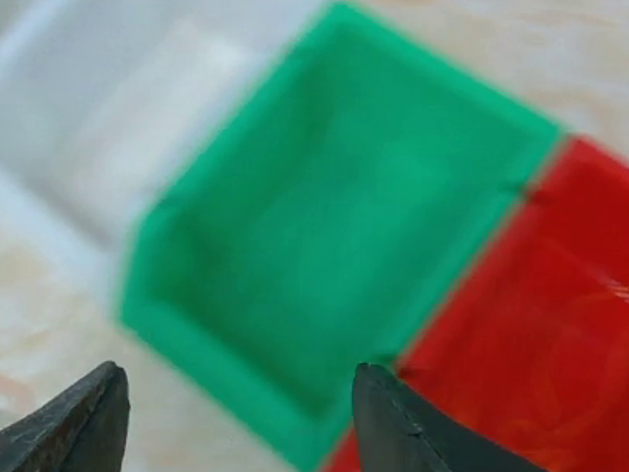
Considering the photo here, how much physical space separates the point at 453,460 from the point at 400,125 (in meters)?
0.278

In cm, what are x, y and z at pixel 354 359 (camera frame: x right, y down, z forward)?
(1.9, 6.1, 33.4)

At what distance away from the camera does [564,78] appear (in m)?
0.388

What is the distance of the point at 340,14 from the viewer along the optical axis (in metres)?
0.314

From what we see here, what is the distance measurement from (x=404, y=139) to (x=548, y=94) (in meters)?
0.089

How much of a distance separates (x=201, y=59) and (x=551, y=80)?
0.199m

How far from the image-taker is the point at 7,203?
0.336 meters

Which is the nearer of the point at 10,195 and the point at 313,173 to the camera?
the point at 10,195

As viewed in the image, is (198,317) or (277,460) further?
(198,317)

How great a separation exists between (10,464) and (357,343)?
10.35 inches

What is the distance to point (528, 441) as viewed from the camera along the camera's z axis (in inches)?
12.30

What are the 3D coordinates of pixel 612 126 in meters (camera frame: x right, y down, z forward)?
(0.158, -0.057, 0.377)

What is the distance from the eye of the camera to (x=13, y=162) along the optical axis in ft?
1.181

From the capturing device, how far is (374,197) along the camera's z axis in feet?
1.203

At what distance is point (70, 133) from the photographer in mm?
389

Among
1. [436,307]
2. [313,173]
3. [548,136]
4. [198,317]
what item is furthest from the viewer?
[313,173]

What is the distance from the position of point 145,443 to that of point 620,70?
324mm

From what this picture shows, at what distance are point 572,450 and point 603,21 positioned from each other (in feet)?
0.788

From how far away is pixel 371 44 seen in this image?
312 millimetres

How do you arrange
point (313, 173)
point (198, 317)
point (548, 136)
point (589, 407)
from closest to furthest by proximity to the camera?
1. point (548, 136)
2. point (589, 407)
3. point (198, 317)
4. point (313, 173)

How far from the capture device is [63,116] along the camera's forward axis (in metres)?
0.376

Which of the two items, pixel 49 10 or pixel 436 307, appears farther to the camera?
pixel 49 10

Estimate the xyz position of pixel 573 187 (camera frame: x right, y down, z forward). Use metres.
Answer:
(0.110, -0.020, 0.300)
